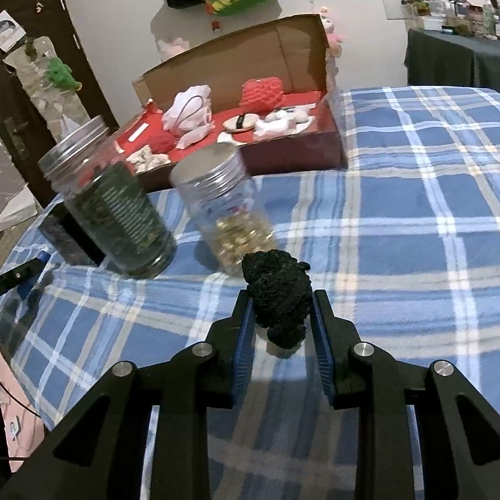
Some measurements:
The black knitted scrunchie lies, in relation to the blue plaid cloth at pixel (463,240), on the left side of it in the image.
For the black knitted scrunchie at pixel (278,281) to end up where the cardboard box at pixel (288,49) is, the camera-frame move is 1.4 centimeters right, 31.5 centimeters up and 25.5 centimeters forward.
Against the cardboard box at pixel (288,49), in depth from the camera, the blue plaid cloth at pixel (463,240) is closer.
